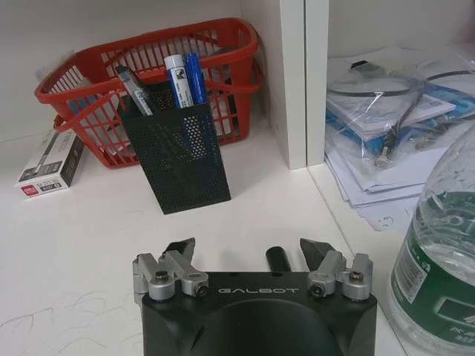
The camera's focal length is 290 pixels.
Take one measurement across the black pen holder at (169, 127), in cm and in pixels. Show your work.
Physical size ≈ 12.8 cm
Edges: (159, 83), (187, 208)
Size in the image = √((187 - 159)² + (208 - 83)²) = 128 px
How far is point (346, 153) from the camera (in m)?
0.301
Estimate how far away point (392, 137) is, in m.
0.287
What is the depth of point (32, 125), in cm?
49.1
